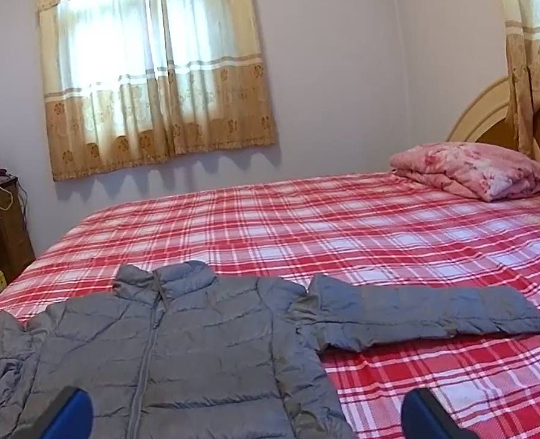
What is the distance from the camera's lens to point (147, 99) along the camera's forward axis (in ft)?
7.224

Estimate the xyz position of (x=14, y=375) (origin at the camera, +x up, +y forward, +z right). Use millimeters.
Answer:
(-210, 406, -369)

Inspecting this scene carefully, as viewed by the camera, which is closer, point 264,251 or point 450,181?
point 264,251

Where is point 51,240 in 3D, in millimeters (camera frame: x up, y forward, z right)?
(-98, 2387, -1590)

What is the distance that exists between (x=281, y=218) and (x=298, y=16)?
175.6cm

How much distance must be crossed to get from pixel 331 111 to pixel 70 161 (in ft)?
5.809

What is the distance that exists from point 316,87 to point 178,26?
0.978 m

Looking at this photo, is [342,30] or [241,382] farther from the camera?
[342,30]

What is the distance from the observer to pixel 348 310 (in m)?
0.535

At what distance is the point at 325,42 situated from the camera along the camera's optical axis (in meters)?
2.283

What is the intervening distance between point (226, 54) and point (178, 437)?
228.1 cm

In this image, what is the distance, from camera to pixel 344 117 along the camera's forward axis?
8.029ft

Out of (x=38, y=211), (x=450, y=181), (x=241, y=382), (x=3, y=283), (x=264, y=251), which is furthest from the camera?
(x=38, y=211)

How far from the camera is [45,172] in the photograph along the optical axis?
225.6 centimetres

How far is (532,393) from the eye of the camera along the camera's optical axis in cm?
33.4

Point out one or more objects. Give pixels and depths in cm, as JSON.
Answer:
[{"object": "sleeve", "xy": [430, 316], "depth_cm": 50.2}]

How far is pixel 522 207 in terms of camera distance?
40.67 inches

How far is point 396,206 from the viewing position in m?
1.119
